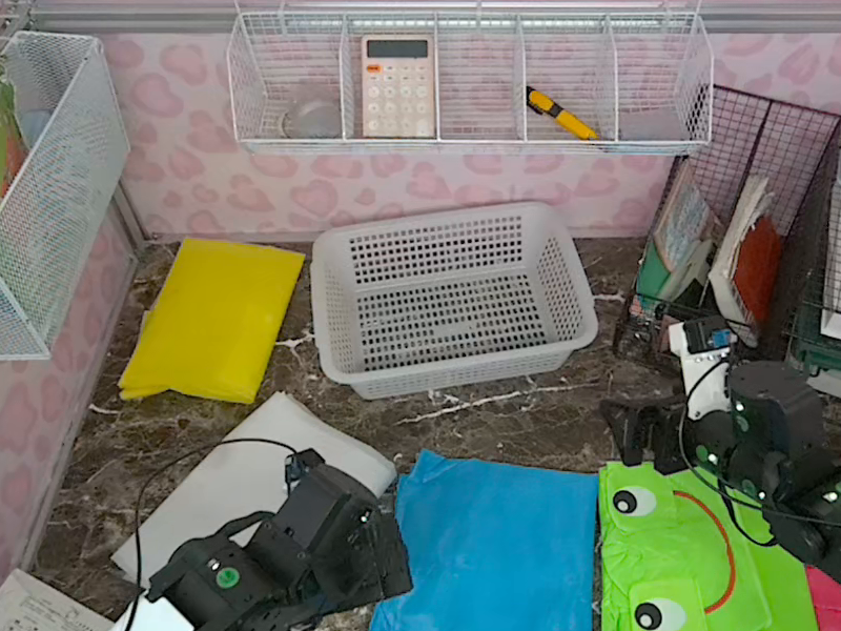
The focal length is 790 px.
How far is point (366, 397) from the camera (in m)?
1.03
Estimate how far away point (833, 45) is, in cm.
103.0
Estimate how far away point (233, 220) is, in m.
1.25
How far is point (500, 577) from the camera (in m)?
0.86
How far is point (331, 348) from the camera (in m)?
0.97
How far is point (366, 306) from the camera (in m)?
1.15
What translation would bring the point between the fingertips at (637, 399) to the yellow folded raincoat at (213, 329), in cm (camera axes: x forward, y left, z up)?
28.2, 54.3, 6.3
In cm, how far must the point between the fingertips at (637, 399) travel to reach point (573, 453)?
18.7
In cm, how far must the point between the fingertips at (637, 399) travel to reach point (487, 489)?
21.6
